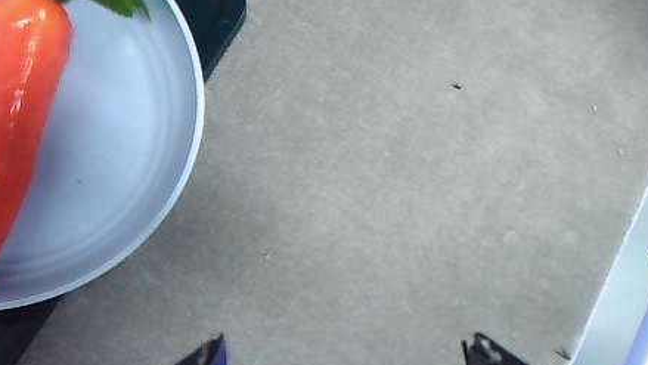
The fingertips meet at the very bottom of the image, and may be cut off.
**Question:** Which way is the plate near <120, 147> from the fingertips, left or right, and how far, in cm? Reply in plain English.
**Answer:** 11.8 cm to the left to line up with the plate near <120, 147>.

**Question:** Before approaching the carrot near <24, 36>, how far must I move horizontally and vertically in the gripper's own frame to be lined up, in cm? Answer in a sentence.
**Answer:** In the gripper's own frame, pointing the fingers straight at the carrot near <24, 36> calls for a shift of 15.1 cm to the left and 4.3 cm up.

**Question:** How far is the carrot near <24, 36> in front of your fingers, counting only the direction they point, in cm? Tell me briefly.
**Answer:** Approximately 21.0 cm.

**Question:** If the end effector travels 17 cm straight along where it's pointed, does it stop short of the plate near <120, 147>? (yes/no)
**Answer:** yes

